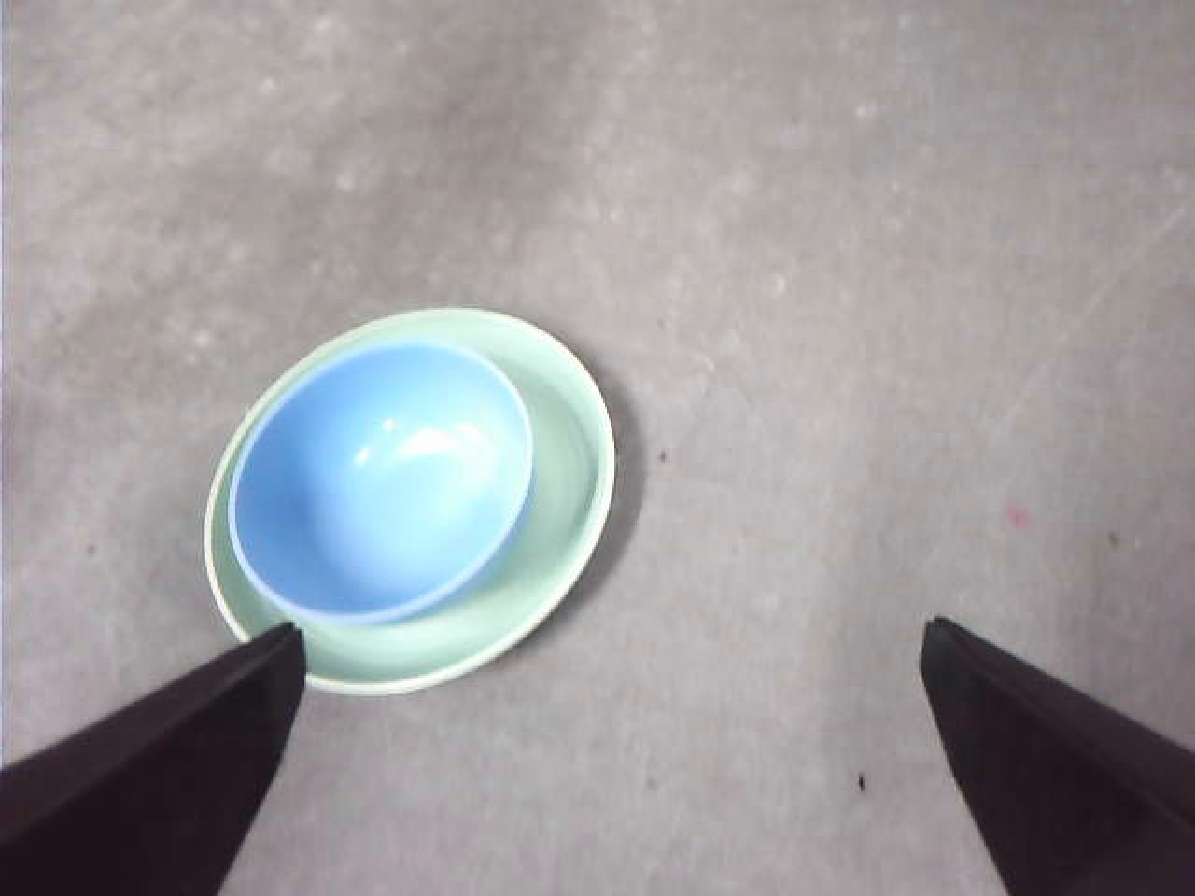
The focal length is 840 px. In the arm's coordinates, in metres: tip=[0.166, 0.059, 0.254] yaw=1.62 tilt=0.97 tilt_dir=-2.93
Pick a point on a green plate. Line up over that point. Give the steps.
Green plate: pixel (421, 652)
Where the gripper would land: (752, 868)
Offset right in the picture ≈ -0.140 m
Offset up in the picture ≈ 0.088 m
Picture right, in the arm's axes = (cos(yaw), sin(yaw)) = (cos(1.62), sin(1.62)) = (-0.049, 0.999)
Picture up, in the arm's axes = (-sin(yaw), cos(yaw)) = (-0.999, -0.049)
Move = offset right · picture right + offset up · picture up = -0.140 · (-0.049, 0.999) + 0.088 · (-0.999, -0.049) = (-0.081, -0.144) m
New position = tip + move = (0.166, 0.059) + (-0.081, -0.144) = (0.085, -0.085) m
Distance to move = √((-0.081)² + (-0.144)²) = 0.165 m
Already lined up (within 0.02 m)? 0.165 ≥ 0.02, so no
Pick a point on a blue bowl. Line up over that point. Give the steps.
Blue bowl: pixel (383, 475)
Where the gripper would land: (752, 868)
Offset right in the picture ≈ -0.169 m
Offset up in the picture ≈ 0.181 m
Picture right, in the arm's axes = (cos(yaw), sin(yaw)) = (cos(1.62), sin(1.62)) = (-0.049, 0.999)
Picture up, in the arm's axes = (-sin(yaw), cos(yaw)) = (-0.999, -0.049)
Move = offset right · picture right + offset up · picture up = -0.169 · (-0.049, 0.999) + 0.181 · (-0.999, -0.049) = (-0.173, -0.178) m
New position = tip + move = (0.166, 0.059) + (-0.173, -0.178) = (-0.007, -0.119) m
Distance to move = √((-0.173)² + (-0.178)²) = 0.248 m
Already lined up (within 0.02 m)? 0.248 ≥ 0.02, so no
